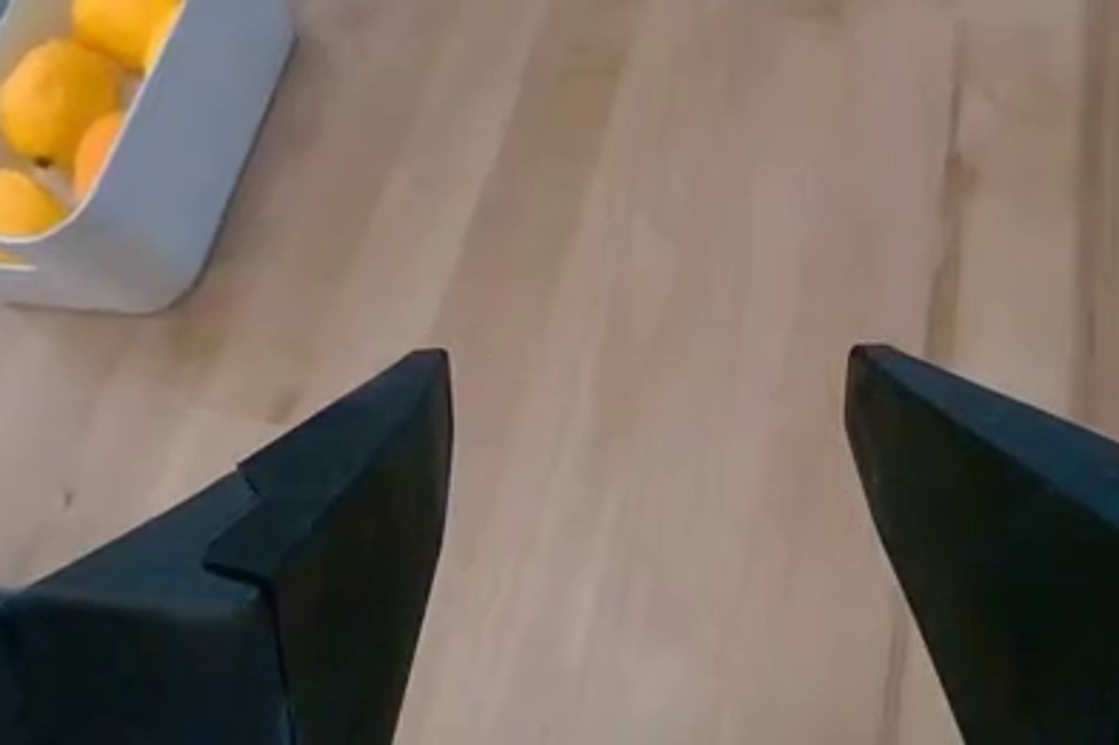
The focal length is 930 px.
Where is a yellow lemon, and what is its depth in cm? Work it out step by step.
Pixel: (58, 89)
Edges: (15, 146), (94, 52)
Size in the image = √((94 - 15)² + (146 - 52)²) = 123 px
Actual size ≈ 6.0 cm
Distance = focal length · actual size / size in the image = 930 · 6.0 / 123 = 45.4 cm
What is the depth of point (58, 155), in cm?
44.7
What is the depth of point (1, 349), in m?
0.430
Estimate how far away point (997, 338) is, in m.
0.325
